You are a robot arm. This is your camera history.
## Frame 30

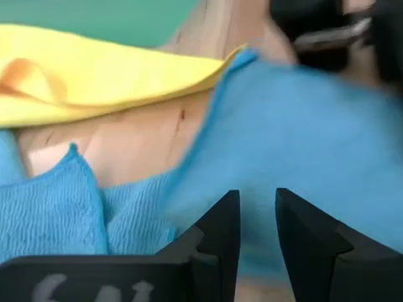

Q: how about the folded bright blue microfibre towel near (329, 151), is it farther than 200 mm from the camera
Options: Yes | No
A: No
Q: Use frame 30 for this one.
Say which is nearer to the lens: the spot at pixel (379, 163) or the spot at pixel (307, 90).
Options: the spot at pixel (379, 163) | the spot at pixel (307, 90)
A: the spot at pixel (379, 163)
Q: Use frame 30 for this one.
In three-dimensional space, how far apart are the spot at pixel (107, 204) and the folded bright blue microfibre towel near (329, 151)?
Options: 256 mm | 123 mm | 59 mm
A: 123 mm
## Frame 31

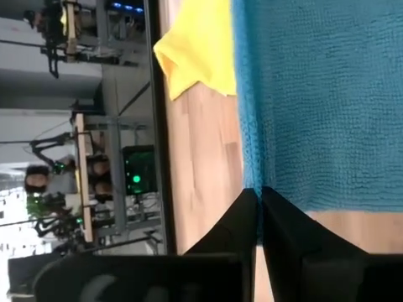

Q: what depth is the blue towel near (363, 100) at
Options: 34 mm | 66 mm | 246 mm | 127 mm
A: 127 mm
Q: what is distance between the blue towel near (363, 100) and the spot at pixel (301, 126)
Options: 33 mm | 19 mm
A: 33 mm
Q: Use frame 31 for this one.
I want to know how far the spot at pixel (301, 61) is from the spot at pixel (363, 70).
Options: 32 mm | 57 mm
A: 32 mm
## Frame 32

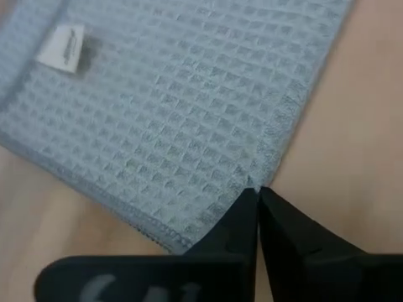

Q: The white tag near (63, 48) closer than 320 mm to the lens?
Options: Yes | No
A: Yes
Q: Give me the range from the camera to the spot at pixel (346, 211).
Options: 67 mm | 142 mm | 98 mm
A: 98 mm
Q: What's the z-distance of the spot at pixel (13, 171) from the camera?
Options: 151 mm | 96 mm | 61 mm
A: 151 mm
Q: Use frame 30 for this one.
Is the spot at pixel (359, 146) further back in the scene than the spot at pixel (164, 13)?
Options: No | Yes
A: No
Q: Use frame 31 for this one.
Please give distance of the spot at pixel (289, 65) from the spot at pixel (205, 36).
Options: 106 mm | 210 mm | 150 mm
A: 210 mm
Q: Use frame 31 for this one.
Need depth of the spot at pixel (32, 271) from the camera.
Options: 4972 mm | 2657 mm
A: 2657 mm
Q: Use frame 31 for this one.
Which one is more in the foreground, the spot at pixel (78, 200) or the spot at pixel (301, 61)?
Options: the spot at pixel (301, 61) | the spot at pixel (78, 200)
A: the spot at pixel (301, 61)
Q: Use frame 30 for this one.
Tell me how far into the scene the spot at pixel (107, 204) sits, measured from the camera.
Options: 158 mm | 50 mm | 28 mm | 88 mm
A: 158 mm
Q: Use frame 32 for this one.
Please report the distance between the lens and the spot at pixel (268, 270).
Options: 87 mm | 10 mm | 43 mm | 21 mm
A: 87 mm
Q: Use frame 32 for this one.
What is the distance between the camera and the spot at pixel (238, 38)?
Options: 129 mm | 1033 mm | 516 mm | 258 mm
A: 129 mm
